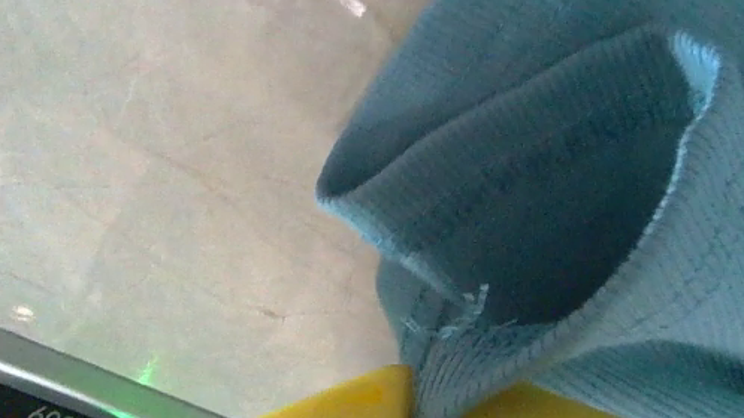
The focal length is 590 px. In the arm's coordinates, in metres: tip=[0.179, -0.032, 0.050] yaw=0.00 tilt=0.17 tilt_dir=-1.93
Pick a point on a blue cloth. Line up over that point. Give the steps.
Blue cloth: at (631, 188)
Going straight down, the gripper lands at: (438, 289)
Offset right in the image: about 0.035 m
Offset up in the image: about 0.020 m
Image right, in the arm's axes = (cos(yaw), sin(yaw)) = (cos(0.00), sin(0.00)) = (1.000, 0.000)
Image up, in the arm's axes = (-sin(yaw), cos(yaw)) = (0.000, 1.000)
Move = offset right * image right + offset up * image up = 0.035 * (1.000, 0.000) + 0.020 * (0.000, 1.000) = (0.035, 0.020) m
Target = tip + move = (0.179, -0.032) + (0.035, 0.020) = (0.214, -0.012) m
Length of the move = sqrt(0.035^2 + 0.020^2) = 0.040 m
Lined up to begin with (within 0.02 m)? 0.040 >= 0.02, so no
